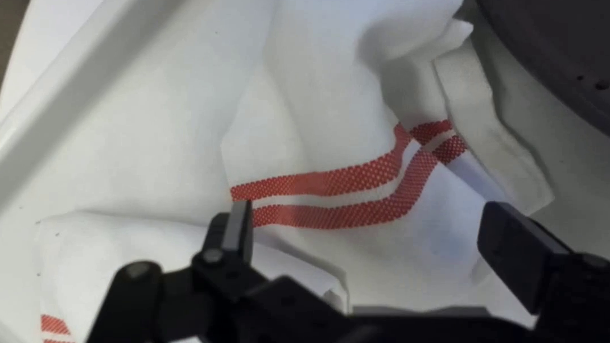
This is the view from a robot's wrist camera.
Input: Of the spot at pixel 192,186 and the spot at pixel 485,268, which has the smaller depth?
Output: The spot at pixel 485,268.
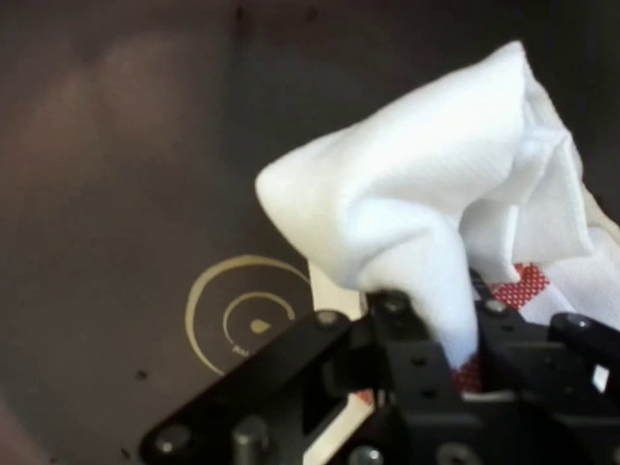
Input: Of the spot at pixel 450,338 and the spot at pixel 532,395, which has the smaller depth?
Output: The spot at pixel 532,395.
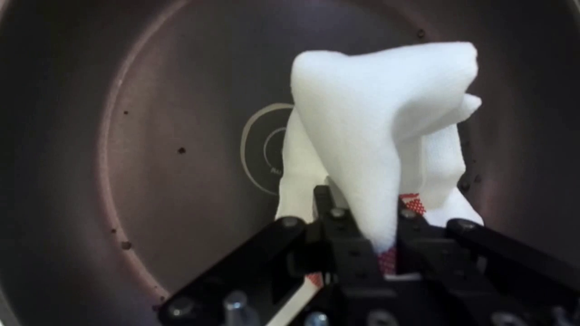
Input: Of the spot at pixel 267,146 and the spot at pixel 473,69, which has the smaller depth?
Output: The spot at pixel 473,69.
